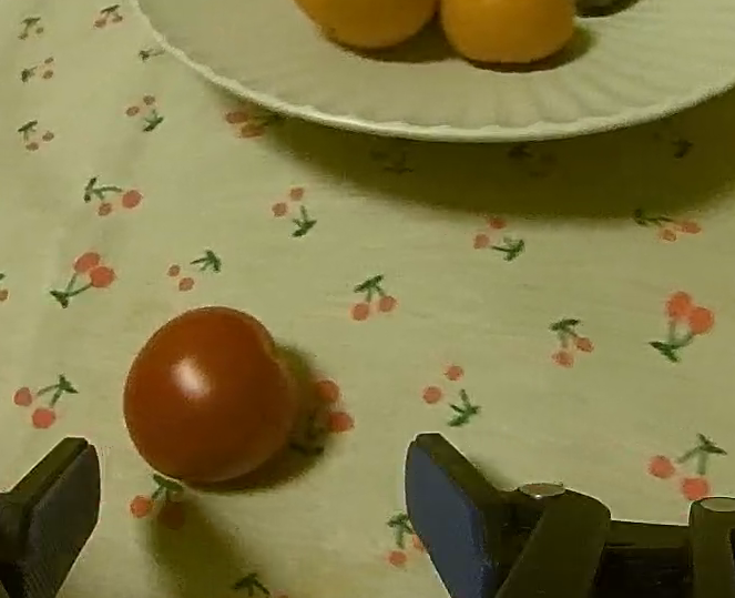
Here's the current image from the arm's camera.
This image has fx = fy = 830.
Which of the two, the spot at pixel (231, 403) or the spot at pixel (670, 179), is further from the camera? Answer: the spot at pixel (670, 179)
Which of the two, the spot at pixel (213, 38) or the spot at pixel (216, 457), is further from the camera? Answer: the spot at pixel (213, 38)
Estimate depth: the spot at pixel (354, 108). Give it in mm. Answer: around 186 millimeters
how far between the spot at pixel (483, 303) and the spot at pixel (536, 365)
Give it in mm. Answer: around 20 millimeters
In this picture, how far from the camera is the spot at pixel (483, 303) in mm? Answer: around 196 millimeters
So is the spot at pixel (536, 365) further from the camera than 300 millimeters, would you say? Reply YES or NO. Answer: NO
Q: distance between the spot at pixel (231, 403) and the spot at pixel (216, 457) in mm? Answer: around 13 millimeters
